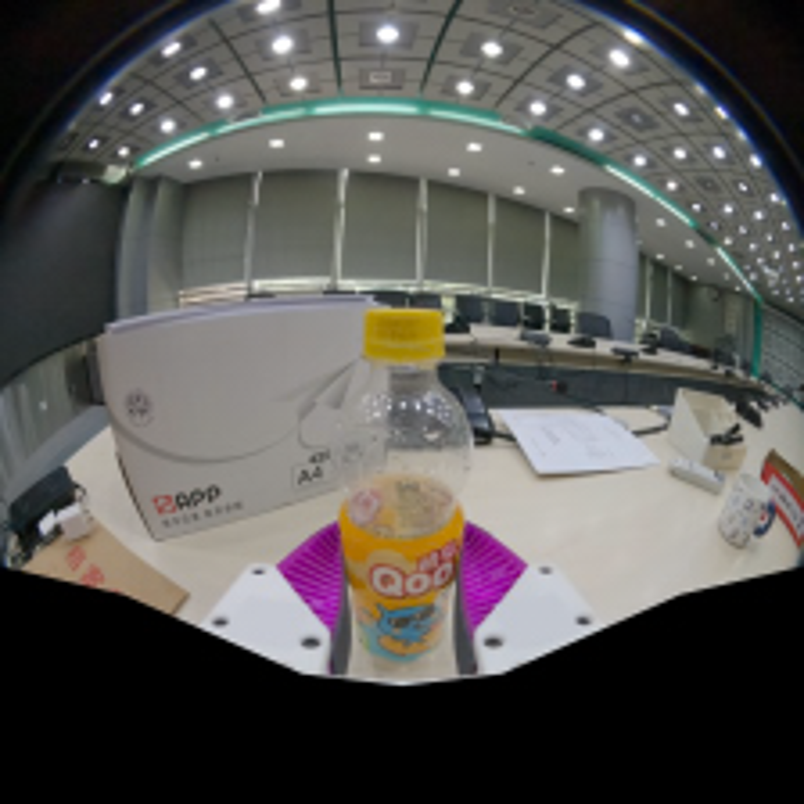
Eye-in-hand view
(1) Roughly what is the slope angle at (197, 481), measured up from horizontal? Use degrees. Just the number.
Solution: 87
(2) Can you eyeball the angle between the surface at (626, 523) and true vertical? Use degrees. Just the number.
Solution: 90
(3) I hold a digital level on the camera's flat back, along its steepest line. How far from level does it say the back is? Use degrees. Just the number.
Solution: 70
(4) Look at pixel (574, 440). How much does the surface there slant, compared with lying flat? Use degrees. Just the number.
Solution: 3
